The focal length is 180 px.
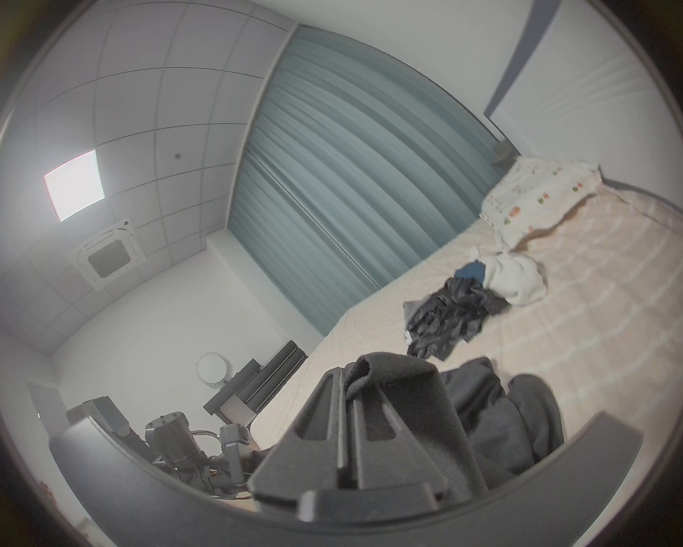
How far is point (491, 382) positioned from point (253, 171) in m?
2.90

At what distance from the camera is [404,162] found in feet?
4.32

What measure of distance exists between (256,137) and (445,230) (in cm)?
242.4

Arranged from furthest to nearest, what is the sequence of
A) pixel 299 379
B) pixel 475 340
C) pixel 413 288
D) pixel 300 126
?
pixel 300 126
pixel 299 379
pixel 413 288
pixel 475 340

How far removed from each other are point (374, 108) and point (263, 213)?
6.362ft

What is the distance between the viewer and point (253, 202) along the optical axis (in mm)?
2461

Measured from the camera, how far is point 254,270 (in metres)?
3.11

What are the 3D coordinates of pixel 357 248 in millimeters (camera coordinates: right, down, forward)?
(179, -273, 1960)

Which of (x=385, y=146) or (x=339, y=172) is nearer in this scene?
(x=385, y=146)

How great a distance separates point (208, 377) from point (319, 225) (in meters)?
2.74

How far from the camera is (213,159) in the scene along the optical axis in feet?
6.05

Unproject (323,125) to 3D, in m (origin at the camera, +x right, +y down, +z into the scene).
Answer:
(-0.163, -1.410, 1.461)

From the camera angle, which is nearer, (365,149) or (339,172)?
(365,149)

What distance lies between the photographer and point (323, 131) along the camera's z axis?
149.2cm

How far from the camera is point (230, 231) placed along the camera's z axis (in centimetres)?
319.0

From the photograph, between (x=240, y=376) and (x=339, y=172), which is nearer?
(x=339, y=172)

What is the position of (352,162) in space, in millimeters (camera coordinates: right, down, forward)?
(110, -1017, 1526)

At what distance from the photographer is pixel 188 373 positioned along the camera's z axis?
2.05 metres

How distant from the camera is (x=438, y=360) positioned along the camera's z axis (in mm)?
436

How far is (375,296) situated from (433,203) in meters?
0.93

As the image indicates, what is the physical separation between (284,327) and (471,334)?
9.597ft

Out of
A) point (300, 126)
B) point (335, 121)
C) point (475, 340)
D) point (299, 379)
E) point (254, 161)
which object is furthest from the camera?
point (254, 161)

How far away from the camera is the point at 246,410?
2189 mm
